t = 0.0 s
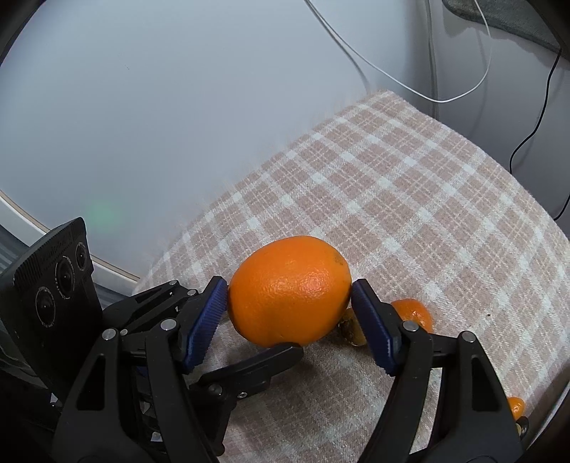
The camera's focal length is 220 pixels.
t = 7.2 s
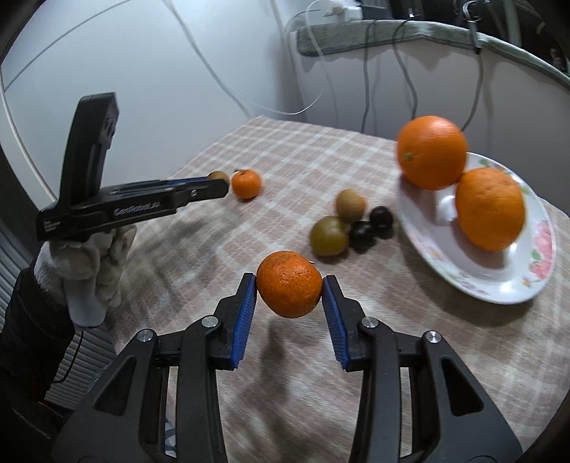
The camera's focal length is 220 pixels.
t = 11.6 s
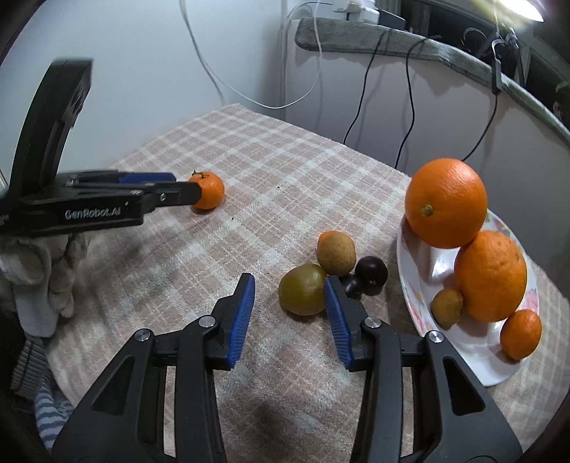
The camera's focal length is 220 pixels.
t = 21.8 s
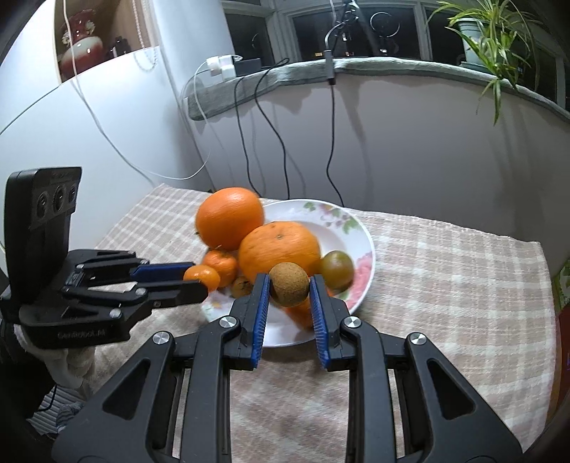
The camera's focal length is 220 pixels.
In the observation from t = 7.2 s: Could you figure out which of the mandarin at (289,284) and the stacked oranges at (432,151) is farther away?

stacked oranges

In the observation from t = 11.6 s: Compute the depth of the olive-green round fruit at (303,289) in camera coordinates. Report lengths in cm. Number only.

12.5

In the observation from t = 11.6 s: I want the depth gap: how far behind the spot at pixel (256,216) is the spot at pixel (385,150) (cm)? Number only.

22.9

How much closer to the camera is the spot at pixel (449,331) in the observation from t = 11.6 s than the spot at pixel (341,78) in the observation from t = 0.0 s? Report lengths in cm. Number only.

10.9

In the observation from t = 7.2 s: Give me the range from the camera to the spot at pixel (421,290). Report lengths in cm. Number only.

13.9

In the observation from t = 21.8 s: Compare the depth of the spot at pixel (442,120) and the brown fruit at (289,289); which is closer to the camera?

brown fruit at (289,289)

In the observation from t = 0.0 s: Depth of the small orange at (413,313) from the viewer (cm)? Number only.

10.4

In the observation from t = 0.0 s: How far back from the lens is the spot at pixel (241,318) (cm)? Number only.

10.8

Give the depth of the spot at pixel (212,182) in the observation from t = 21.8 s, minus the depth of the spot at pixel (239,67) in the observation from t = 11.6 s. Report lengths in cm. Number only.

33.9

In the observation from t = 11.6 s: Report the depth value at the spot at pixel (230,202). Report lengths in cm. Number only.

20.8

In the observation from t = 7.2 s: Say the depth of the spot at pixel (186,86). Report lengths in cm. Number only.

33.5

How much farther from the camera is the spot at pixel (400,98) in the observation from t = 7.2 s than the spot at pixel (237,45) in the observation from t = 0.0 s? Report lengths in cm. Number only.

21.8

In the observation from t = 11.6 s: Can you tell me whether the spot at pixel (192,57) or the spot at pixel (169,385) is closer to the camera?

spot at pixel (169,385)

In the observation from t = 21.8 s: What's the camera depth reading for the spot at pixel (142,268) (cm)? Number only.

14.6

